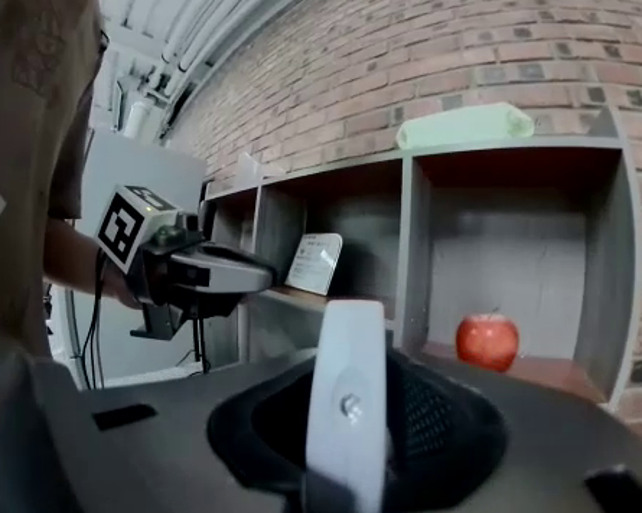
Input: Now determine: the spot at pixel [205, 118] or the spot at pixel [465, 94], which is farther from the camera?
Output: The spot at pixel [205, 118]
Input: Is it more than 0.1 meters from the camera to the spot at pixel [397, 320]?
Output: Yep
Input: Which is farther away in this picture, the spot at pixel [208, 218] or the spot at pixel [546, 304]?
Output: The spot at pixel [208, 218]
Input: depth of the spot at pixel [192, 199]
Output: Approximately 0.908 meters
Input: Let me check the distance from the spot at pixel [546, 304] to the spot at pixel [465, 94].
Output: Approximately 0.400 meters
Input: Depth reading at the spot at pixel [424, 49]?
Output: Approximately 0.334 meters
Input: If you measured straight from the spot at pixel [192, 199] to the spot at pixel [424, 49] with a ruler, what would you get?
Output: Approximately 1.007 meters
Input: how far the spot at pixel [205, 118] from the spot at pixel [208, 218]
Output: Approximately 1.241 meters
